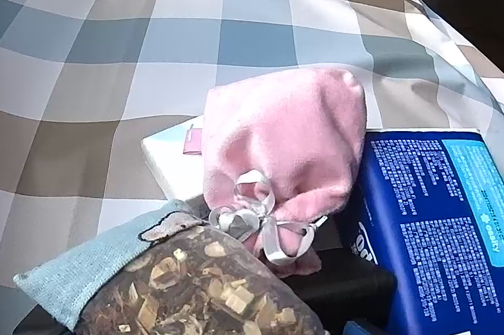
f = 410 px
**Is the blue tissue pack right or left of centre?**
right

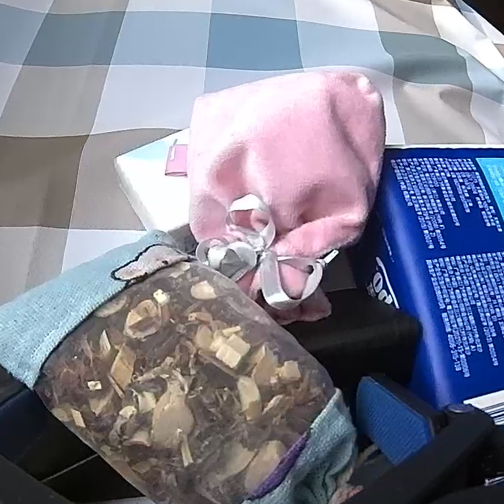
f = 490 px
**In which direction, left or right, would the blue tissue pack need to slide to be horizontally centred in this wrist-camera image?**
left

